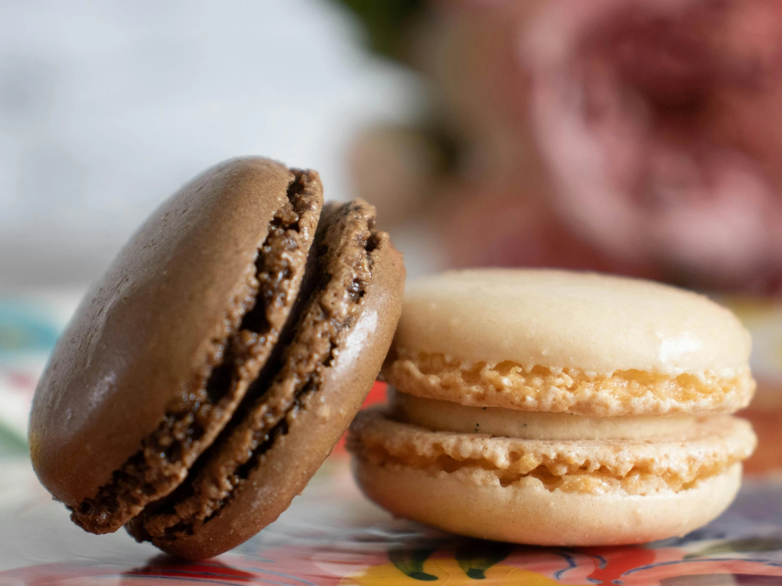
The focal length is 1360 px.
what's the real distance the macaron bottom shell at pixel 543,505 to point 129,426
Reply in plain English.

roughly 4.7cm

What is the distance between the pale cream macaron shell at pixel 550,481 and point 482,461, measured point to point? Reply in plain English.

That's roughly 0.8cm.

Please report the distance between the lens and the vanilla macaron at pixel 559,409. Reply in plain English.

Maybe 14.9cm.

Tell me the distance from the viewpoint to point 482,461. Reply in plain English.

It's roughly 15.3cm from the lens.

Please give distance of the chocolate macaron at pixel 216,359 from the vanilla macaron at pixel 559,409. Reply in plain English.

I'd say 3.9cm.

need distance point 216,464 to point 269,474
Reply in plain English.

It comes to 0.5cm.

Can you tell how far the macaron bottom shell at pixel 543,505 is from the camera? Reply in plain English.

I'd say 15.0cm.

